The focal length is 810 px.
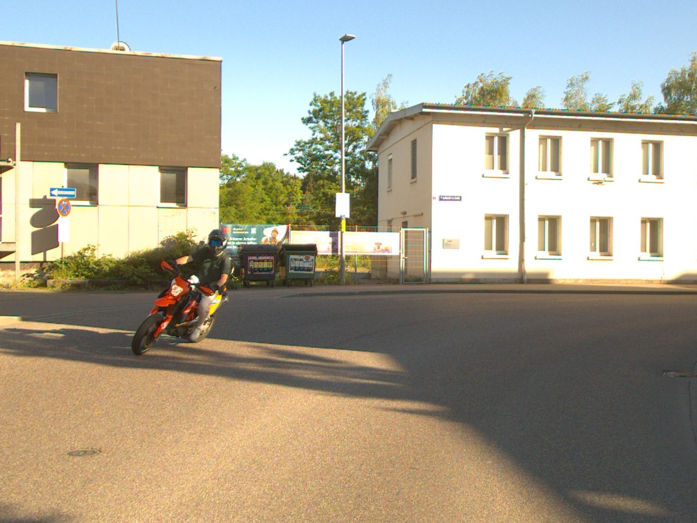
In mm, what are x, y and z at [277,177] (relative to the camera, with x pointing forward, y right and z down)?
(63810, -5542, -6308)

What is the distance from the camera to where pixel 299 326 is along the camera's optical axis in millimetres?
15265

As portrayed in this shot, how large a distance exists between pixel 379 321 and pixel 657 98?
202 feet

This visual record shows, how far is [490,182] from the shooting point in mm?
31378

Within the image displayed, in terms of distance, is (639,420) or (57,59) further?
(57,59)

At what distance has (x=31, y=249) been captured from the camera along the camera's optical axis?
89.2 feet

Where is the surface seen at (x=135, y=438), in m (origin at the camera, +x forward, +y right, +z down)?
(6.49, -1.67, 1.33)

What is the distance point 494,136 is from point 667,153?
7430 millimetres

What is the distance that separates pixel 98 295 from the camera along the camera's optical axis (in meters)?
22.1

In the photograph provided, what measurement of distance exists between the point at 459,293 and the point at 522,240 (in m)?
6.36

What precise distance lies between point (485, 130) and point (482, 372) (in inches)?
873

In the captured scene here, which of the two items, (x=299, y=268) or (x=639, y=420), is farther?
(x=299, y=268)

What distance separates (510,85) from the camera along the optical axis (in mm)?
63938

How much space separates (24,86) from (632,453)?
25240 mm

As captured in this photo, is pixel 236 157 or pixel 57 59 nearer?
pixel 57 59

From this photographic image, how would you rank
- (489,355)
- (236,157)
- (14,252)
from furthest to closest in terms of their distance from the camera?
1. (236,157)
2. (14,252)
3. (489,355)

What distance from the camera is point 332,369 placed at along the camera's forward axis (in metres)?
10.3

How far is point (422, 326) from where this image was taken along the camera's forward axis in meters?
16.0

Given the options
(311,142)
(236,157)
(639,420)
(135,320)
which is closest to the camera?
(639,420)

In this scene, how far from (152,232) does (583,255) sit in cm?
1659

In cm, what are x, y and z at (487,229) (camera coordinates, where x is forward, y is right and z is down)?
(3192, 551, -120)

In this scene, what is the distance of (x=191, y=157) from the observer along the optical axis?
93.4 feet

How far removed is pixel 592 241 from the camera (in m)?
32.5
